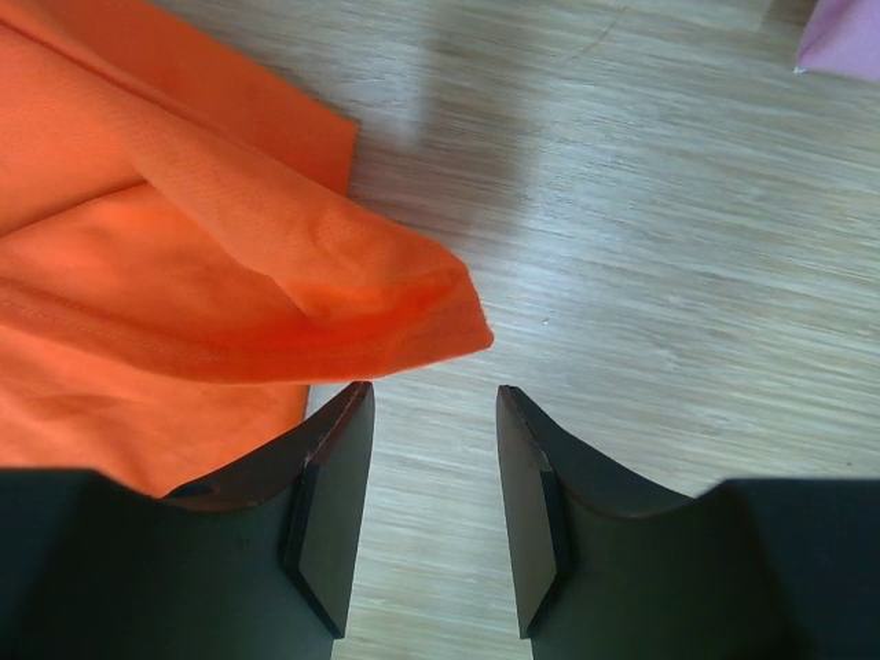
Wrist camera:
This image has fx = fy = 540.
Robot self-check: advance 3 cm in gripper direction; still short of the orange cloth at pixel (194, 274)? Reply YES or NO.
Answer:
YES.
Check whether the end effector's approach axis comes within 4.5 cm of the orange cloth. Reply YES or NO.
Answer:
NO.
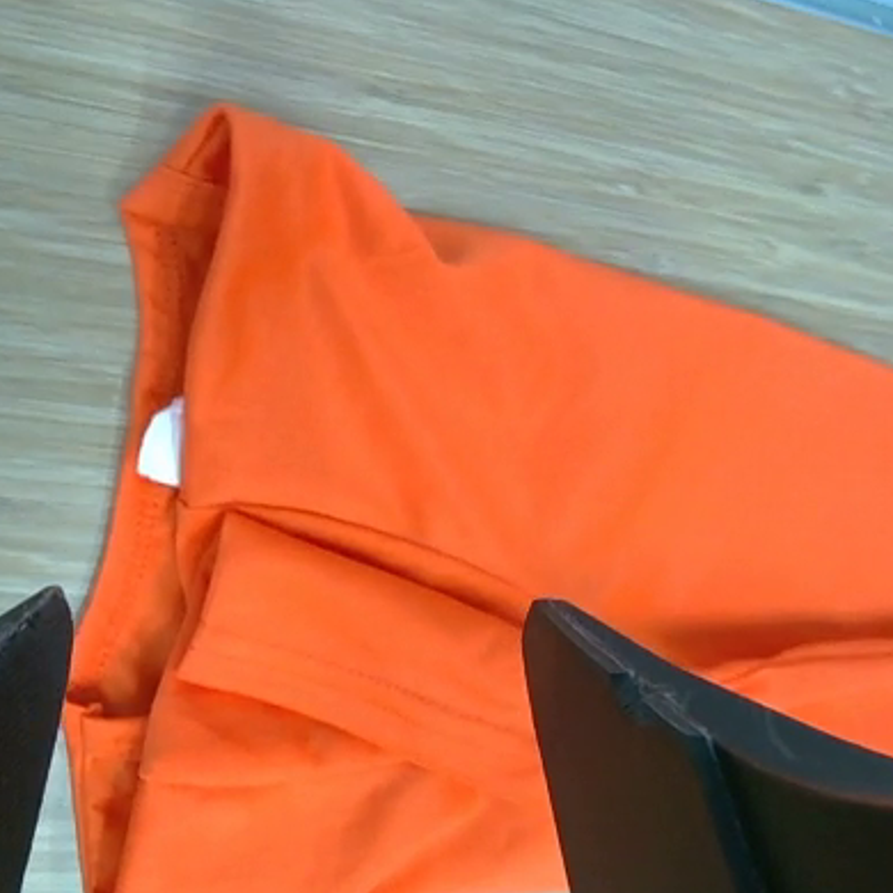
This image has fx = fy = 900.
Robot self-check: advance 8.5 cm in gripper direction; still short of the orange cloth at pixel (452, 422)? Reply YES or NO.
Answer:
YES.
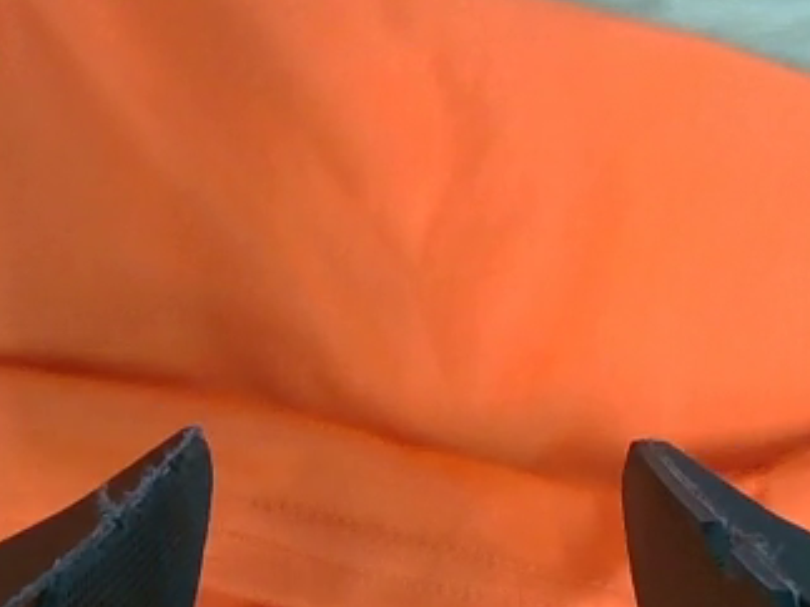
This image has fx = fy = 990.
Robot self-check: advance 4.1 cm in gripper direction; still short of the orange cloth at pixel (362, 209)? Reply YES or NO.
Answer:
YES.
